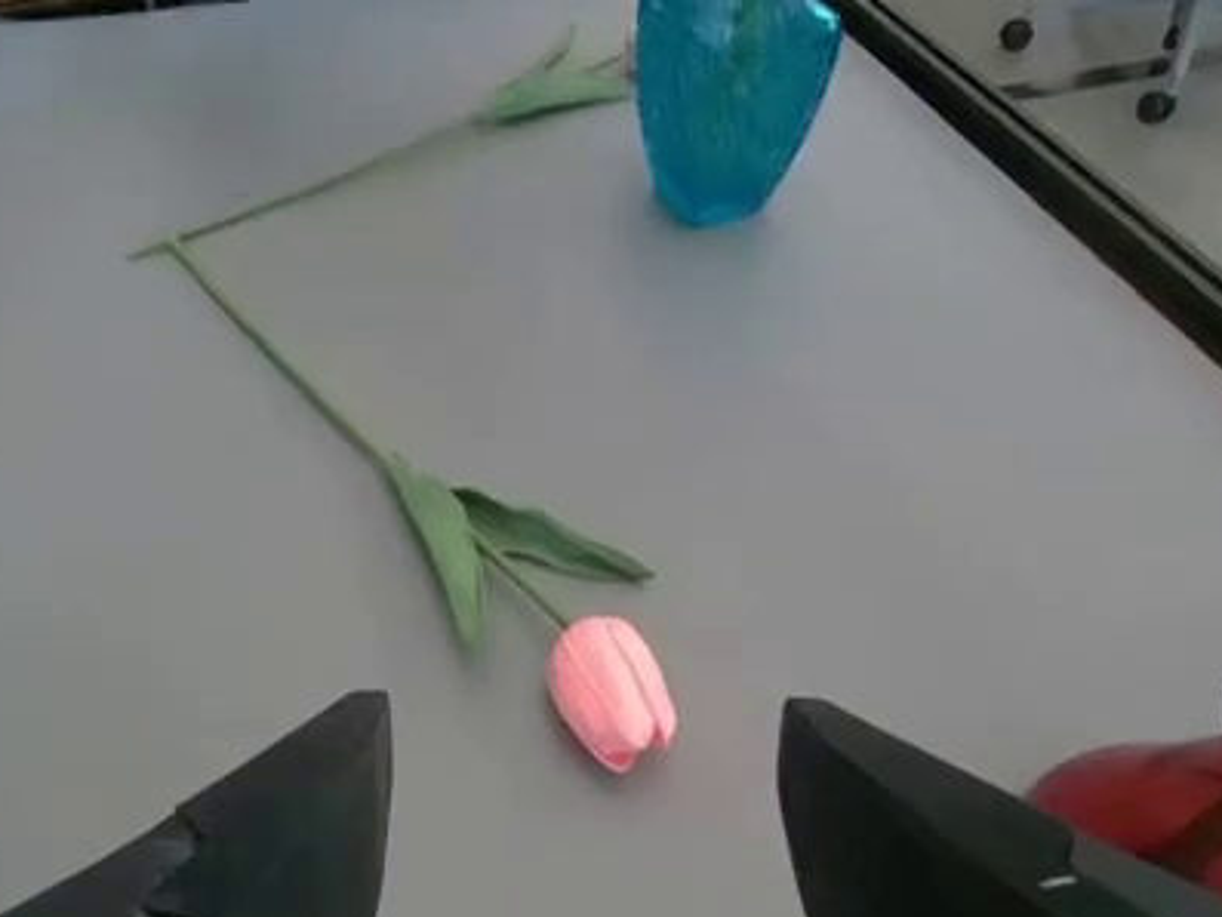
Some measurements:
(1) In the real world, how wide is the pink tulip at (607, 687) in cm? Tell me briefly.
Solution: Somewhere near 3.2 centimeters.
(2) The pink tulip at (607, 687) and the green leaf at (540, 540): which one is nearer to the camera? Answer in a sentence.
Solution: It's the pink tulip.
